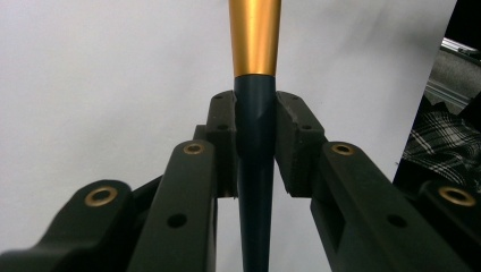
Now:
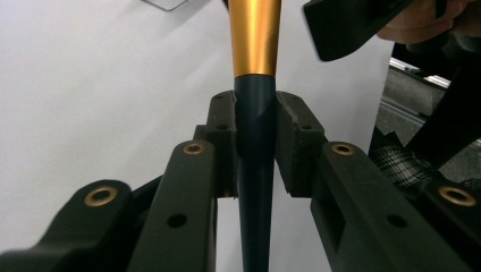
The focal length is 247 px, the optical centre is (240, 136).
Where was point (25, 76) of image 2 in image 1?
[119, 33]
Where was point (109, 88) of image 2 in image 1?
[185, 45]
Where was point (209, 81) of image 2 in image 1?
hidden
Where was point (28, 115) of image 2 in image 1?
[125, 63]
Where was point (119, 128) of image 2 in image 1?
[196, 76]
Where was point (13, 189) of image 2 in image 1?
[122, 117]
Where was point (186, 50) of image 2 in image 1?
hidden
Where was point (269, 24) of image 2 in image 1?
moved
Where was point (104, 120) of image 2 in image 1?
[184, 70]
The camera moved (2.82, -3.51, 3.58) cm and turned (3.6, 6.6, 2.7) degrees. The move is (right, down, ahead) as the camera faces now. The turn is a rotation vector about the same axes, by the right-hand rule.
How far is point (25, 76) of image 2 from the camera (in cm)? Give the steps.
In image 1: (119, 33)
Lens distortion: small
Without the rotation = (119, 33) rotated by (-3.6, -6.6, -2.7) degrees = (80, 51)
Shift in x = 80 - 25 = 55 px
Pixels from centre = 80 - 240 = -160 px
Depth = (focal length × move right - pixels from centre × move ahead) / shift = (247 × 2.82 - (-160) × 3.58) / 55 = (696.54 - (-572.8)) / 55 = 1269.34 / 55 = 23.1 cm
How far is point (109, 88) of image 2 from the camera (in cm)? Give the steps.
In image 1: (185, 45)
Lens distortion: small
Without the rotation = (185, 45) rotated by (-3.6, -6.6, -2.7) degrees = (152, 63)
Shift in x = 152 - 109 = 43 px
Pixels from centre = 152 - 240 = -88 px
Depth = (focal length × move right - pixels from centre × move ahead) / shift = (247 × 2.82 - (-88) × 3.58) / 43 = (696.54 - (-315.04)) / 43 = 1011.58 / 43 = 23.5 cm
